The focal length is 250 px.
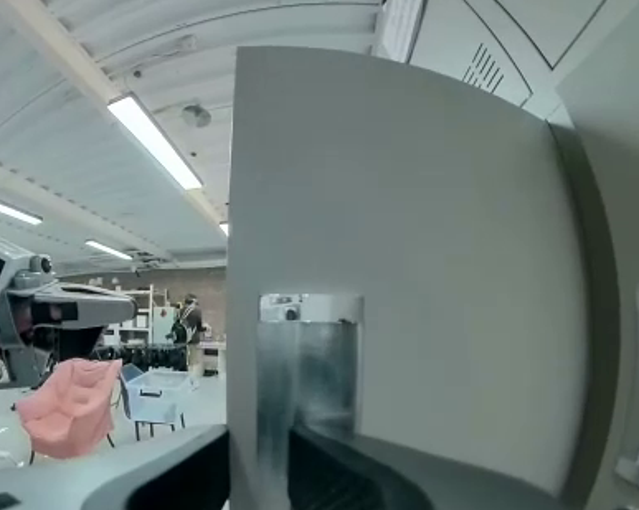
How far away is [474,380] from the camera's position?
0.373 ft

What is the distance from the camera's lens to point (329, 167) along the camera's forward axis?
12.5cm

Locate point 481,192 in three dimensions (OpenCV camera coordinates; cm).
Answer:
(8.9, -3.6, 13.4)

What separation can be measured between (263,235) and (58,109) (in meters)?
2.597

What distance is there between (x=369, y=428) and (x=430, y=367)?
0.041 meters

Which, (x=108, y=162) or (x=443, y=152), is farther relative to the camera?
(x=108, y=162)

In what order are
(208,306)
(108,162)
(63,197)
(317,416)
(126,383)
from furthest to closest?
(208,306), (63,197), (108,162), (126,383), (317,416)

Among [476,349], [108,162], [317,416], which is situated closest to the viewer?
[317,416]

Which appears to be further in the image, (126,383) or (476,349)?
(126,383)

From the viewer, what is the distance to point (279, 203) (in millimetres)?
117

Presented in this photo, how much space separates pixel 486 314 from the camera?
0.399 ft

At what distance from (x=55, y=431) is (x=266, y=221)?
204.9 centimetres

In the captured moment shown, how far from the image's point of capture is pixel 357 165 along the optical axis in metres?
0.128

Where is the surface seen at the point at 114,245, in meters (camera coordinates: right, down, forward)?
(-3.639, -0.331, 3.601)

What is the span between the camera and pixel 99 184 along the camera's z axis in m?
2.339

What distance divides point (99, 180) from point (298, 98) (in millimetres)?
3457

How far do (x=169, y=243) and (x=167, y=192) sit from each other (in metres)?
2.084

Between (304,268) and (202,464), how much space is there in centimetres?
9.0

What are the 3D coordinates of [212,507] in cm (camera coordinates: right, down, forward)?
(-3.7, 9.8, 6.1)

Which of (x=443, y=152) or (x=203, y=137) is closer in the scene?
(x=443, y=152)

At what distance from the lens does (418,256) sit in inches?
4.75

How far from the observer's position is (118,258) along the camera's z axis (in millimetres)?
3734

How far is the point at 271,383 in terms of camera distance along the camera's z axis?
3.80 inches
